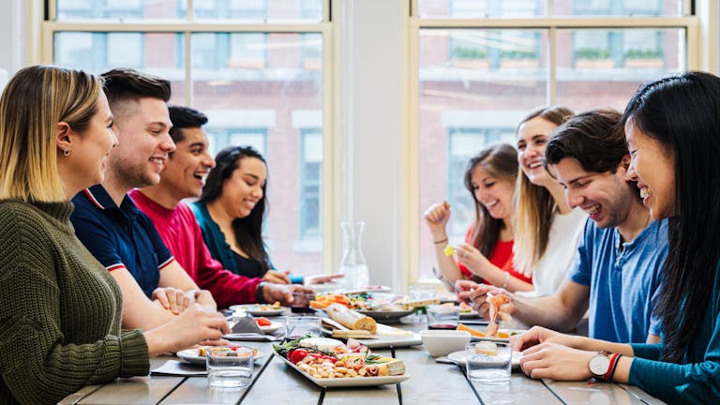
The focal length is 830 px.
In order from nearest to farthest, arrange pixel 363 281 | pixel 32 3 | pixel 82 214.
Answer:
pixel 82 214, pixel 363 281, pixel 32 3

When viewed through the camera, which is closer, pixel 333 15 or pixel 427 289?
pixel 427 289

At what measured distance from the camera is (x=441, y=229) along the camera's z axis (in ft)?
13.5

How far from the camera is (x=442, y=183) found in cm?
460

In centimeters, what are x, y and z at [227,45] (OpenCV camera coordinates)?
(-74, -88, 461)

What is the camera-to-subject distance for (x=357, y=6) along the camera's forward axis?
4371 millimetres

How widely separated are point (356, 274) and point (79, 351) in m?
2.16

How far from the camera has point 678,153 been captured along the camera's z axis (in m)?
1.76

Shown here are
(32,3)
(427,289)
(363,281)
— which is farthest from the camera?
(32,3)

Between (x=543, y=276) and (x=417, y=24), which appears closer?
(x=543, y=276)

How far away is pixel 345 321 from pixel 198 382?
0.66 meters

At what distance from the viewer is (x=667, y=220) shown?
7.11 ft

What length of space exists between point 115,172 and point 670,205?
1.64 metres

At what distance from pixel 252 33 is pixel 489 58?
4.35 ft

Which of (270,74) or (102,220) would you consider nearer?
(102,220)

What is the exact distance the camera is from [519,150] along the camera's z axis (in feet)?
11.4

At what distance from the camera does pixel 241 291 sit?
3.43 meters

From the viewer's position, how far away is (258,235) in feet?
13.3

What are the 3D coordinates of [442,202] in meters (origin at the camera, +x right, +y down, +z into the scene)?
(0.44, 0.00, 4.36)

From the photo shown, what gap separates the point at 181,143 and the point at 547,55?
217 cm

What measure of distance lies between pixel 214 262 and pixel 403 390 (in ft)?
7.03

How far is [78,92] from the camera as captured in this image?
1.85 meters

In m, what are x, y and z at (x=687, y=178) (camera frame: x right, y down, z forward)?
(0.69, -0.05, 1.75)
